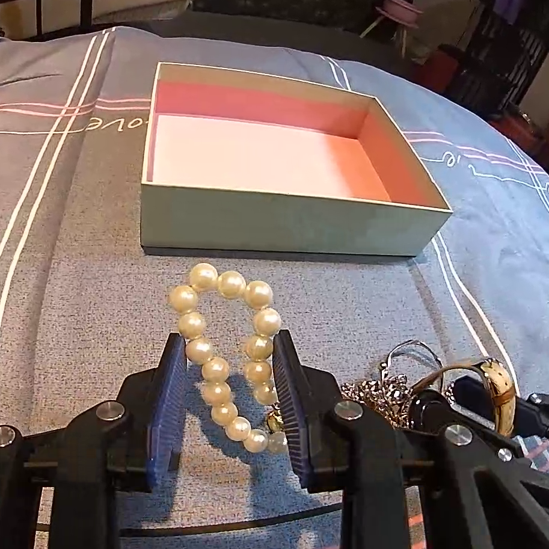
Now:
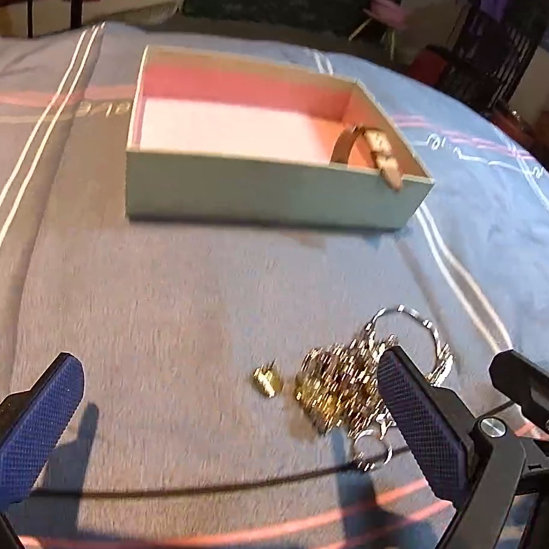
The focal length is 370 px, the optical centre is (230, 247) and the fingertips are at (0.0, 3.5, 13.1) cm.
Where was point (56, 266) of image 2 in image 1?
[71, 300]
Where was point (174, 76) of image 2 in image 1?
[189, 92]
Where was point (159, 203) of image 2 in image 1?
[175, 237]
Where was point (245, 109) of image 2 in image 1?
[261, 127]
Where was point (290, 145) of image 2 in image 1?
[307, 171]
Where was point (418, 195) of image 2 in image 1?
[435, 223]
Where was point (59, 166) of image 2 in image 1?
[71, 186]
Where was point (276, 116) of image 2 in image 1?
[291, 135]
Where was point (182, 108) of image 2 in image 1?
[197, 128]
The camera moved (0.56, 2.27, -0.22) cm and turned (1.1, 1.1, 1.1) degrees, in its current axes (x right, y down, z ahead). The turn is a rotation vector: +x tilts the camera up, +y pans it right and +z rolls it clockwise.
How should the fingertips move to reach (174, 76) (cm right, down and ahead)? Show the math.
In image 1: (189, 92)
Lens distortion: too large to triangulate
Estimated depth ≈ 29.2 cm
Right of the camera ≈ -4.8 cm
Down from the camera ≈ -14.8 cm
Offset = (right, down, depth) − fingertips = (-4.8, -14.8, 29.2) − (0.0, 3.5, 13.1) = (-4.8, -18.3, 16.1) cm
Is that point where the fingertips would close? no
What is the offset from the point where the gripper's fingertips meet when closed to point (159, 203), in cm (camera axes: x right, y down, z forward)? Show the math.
In image 1: (175, 237)
Lens distortion: small
With the camera's turn undone = (175, 237) rotated by (-1.1, -1.1, -1.1) degrees = (168, 245)
Parallax in y = 245 − 203 = 42 px
Pixels from centre = 245 − 247 = -2 px
Depth = (focal length × move down − pixels from centre × move ahead) ÷ parallax = (370 × 2.27 − (-2) × (-0.22)) ÷ 42 = (839.9 − 0.44) ÷ 42 = 839.46 ÷ 42 = 20.0 cm
Right of the camera = (x − centre x) × depth ÷ focal length = (159 − 230) × 20.0 ÷ 370 = -3.8 cm
Down from the camera = (y − centre y) × depth ÷ focal length = (203 − 247) × 20.0 ÷ 370 = -2.4 cm
Offset = (right, down, depth) − fingertips = (-3.8, -2.4, 20.0) − (0.0, 3.5, 13.1) = (-3.8, -5.9, 6.9) cm
Is that point where the fingertips would close? no
